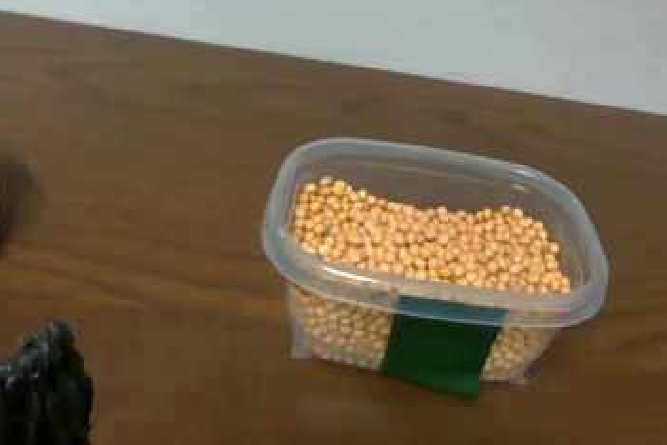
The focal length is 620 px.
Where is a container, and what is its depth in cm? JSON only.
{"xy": [343, 297], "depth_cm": 25.2}
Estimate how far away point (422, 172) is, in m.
0.343
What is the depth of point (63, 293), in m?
0.314
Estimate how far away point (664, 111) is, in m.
0.655
